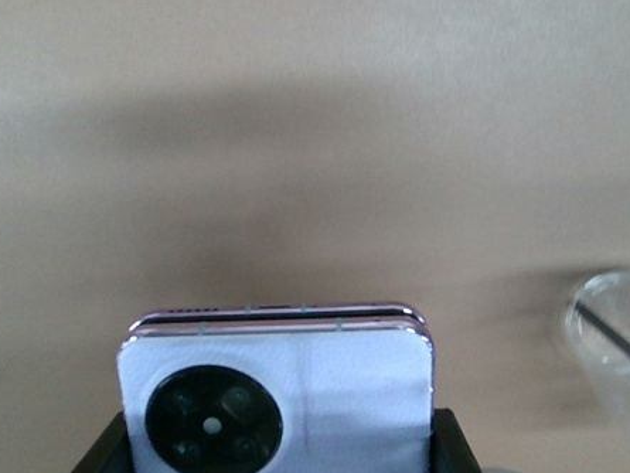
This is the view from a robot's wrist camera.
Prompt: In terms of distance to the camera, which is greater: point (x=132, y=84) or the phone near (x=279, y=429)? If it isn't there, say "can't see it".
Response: Point (x=132, y=84).

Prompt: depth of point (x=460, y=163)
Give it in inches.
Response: Approx. 11.3 inches.

